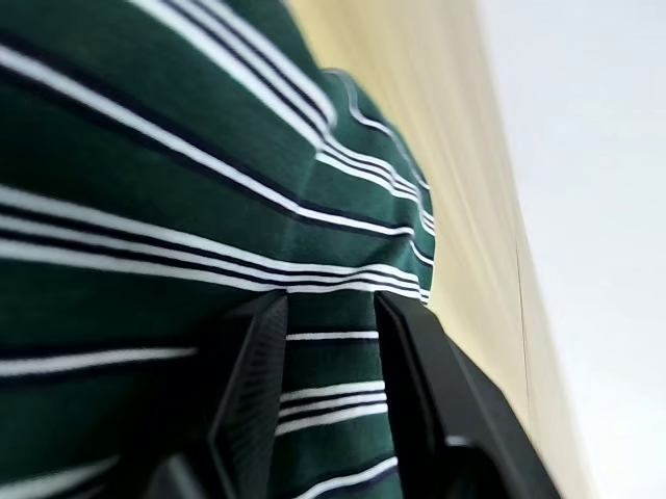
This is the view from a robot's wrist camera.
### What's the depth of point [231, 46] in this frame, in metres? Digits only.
0.084

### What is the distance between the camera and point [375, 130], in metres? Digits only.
0.140

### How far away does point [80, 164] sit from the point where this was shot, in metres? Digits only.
0.061

